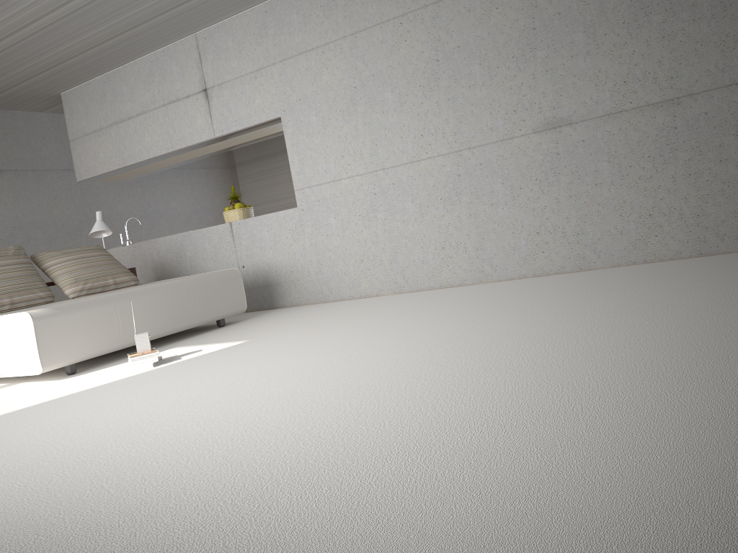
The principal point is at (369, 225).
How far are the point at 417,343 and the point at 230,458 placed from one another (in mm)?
1533

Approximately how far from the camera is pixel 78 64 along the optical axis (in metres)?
7.36

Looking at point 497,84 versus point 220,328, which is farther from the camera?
point 220,328

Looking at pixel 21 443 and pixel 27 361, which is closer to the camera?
pixel 21 443

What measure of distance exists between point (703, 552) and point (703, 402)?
0.78 meters

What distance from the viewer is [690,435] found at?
1.56m

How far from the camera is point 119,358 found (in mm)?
5046

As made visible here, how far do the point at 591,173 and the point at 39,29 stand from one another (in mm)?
5289

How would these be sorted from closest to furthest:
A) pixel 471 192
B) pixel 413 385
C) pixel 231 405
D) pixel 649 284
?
pixel 413 385 → pixel 231 405 → pixel 649 284 → pixel 471 192

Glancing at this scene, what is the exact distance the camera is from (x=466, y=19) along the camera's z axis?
547 centimetres

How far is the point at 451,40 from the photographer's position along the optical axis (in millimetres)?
5554

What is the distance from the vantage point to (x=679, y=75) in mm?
4687

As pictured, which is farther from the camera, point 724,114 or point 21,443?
point 724,114

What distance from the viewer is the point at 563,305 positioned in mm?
3719

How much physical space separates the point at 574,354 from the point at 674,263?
252 centimetres

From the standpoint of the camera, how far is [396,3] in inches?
228

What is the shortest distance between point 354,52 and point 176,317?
115 inches

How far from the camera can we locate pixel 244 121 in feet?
22.3

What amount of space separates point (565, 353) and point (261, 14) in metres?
5.18

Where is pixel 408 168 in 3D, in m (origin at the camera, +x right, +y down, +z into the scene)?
(0.37, -0.53, 5.87)

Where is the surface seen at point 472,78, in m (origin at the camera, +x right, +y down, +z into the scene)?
(0.89, -1.27, 5.49)

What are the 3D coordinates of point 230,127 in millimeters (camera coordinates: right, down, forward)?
(-1497, -1069, 6911)

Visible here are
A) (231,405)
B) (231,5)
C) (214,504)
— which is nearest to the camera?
(214,504)
